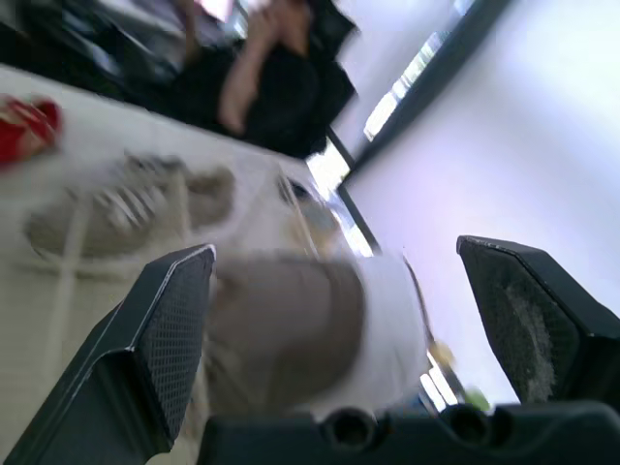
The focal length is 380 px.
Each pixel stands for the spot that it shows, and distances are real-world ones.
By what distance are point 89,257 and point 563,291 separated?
16.39 inches

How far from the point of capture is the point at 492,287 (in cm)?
8.8

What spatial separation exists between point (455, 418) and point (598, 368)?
2.8 centimetres

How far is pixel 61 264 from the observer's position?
0.380 m

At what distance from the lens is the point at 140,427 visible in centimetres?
6.8

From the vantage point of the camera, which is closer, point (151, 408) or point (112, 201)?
point (151, 408)

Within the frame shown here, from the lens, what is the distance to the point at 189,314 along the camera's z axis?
8.6 cm

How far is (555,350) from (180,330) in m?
0.072

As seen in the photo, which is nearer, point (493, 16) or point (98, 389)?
point (98, 389)

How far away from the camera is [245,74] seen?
3.181 feet

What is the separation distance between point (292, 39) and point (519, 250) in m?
1.070

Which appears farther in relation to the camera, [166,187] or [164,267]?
[166,187]

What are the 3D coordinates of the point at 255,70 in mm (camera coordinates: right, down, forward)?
(-145, -421, 975)

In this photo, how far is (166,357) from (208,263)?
0.038 meters

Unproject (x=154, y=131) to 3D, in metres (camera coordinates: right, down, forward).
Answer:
(-0.287, -0.186, 0.689)

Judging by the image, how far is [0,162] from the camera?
0.437 metres

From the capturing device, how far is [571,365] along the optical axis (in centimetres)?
6.3

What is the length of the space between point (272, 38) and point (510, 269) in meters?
1.044

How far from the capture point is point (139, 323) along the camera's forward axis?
0.214 feet

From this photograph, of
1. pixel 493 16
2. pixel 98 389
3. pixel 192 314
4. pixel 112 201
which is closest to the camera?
pixel 98 389

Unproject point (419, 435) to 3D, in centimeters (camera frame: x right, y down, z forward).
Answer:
(1.5, 2.8, 5.2)

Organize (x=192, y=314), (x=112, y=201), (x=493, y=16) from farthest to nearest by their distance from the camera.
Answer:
1. (x=493, y=16)
2. (x=112, y=201)
3. (x=192, y=314)

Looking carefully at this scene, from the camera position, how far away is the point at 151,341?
0.219 feet
